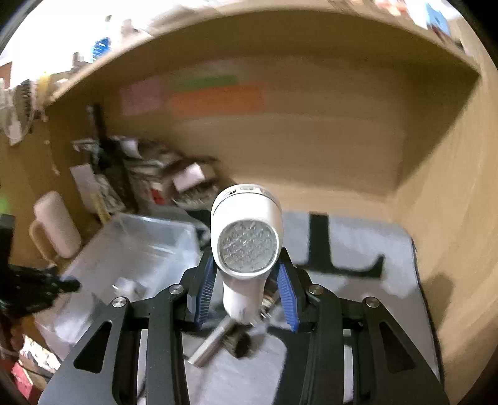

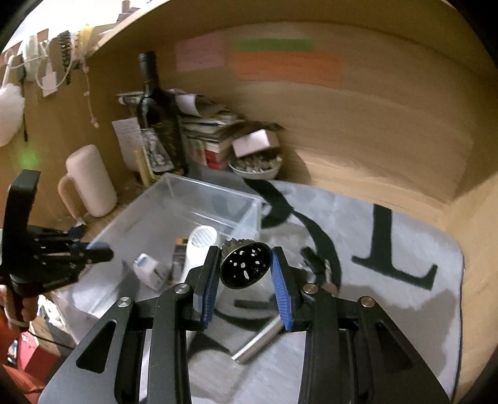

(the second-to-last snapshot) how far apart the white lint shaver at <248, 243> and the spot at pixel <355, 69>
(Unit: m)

The estimated distance from the spot at pixel <355, 69> to the white lint shaver at <248, 243> is 0.382 meters.

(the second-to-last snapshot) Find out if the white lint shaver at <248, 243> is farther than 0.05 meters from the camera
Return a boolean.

True

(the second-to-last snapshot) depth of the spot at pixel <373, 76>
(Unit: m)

The range from the camera to the spot at pixel <373, 76> is 0.245 meters.

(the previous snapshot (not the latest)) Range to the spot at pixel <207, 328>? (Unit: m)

The distance from the camera to the spot at pixel <207, 328> is 0.210 meters.

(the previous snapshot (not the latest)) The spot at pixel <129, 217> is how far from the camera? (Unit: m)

The spot at pixel <129, 217> lies at roughly 0.290 meters from the camera.

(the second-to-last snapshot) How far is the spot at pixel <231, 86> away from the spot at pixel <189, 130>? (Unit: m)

From the spot at pixel <231, 86> to the spot at pixel <189, 130> it is 0.143 meters.

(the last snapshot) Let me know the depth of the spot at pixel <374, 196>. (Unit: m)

From where the picture was taken, the spot at pixel <374, 196> is about 0.351 meters away.

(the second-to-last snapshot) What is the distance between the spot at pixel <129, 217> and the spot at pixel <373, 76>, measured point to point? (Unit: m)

The spot at pixel <129, 217> and the spot at pixel <373, 76> are 0.525 meters apart.

